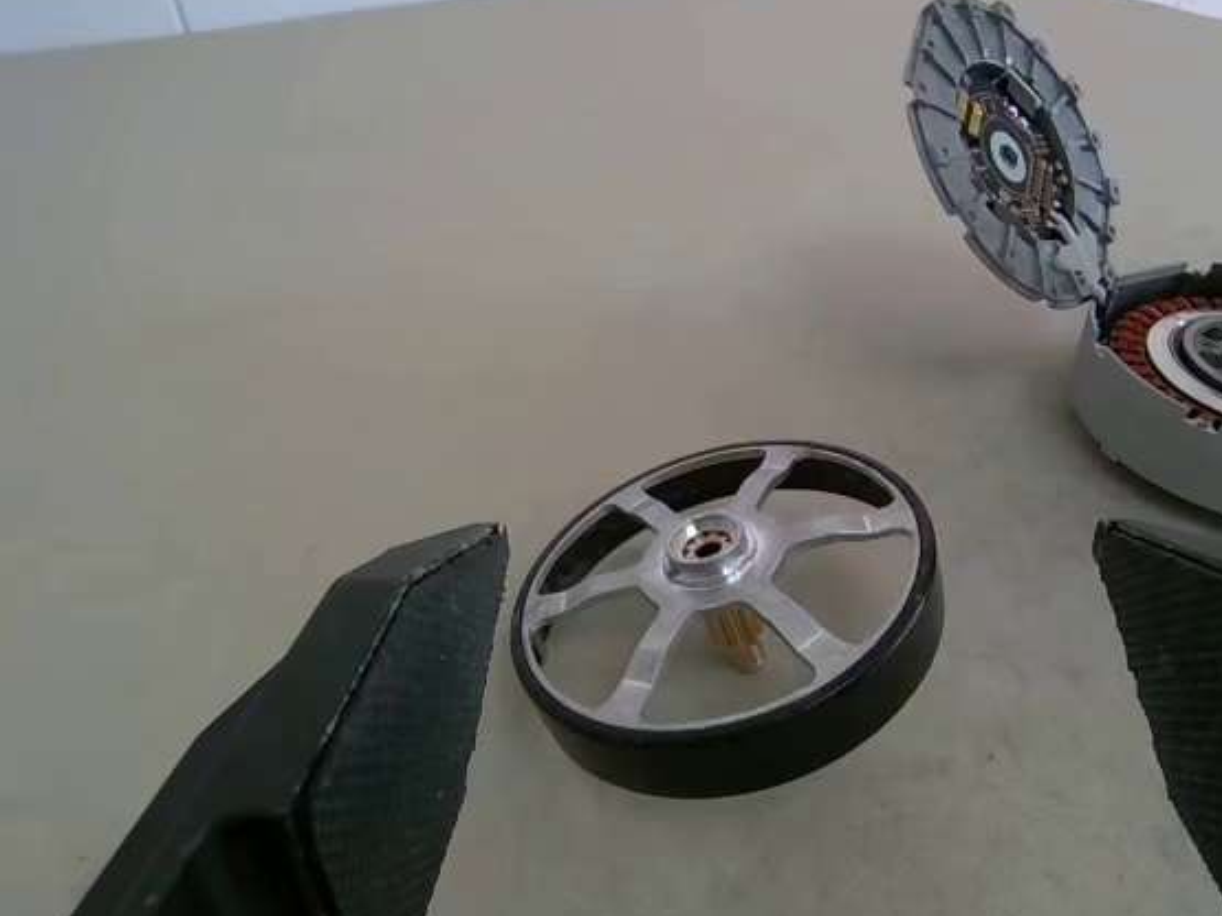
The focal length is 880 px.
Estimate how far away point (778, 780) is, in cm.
12.2
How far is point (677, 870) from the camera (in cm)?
12.9
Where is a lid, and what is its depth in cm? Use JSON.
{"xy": [1009, 150], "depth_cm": 20.5}
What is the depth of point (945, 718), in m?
0.15
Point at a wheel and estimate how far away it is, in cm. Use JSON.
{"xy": [716, 547], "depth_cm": 14.8}
